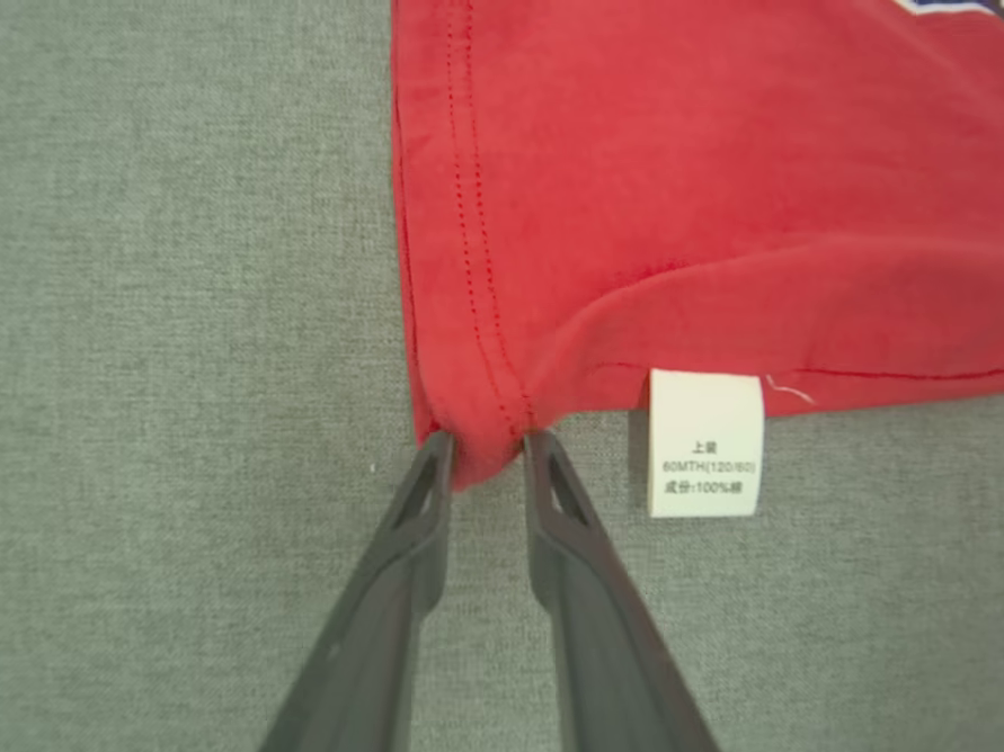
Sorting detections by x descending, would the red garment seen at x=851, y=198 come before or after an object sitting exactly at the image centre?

Before.

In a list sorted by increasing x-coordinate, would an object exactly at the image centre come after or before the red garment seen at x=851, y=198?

Before.

